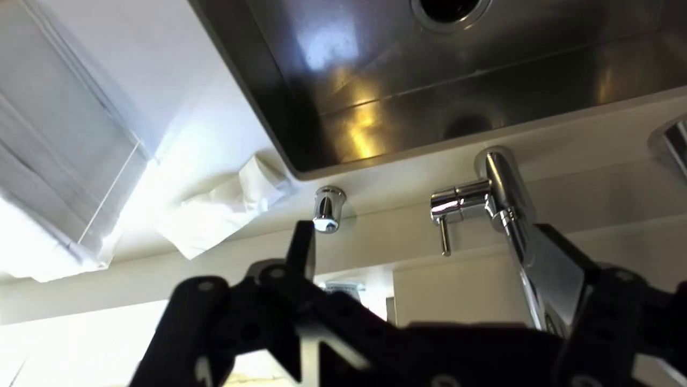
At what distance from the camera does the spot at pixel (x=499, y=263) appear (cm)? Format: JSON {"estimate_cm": 54.9}
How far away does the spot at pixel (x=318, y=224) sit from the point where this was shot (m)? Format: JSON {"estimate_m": 0.582}
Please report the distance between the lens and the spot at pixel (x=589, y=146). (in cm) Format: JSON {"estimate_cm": 53.9}
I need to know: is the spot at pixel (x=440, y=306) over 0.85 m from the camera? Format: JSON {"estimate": false}
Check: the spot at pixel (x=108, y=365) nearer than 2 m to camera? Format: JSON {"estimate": true}
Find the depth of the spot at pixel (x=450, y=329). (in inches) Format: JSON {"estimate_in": 3.8}
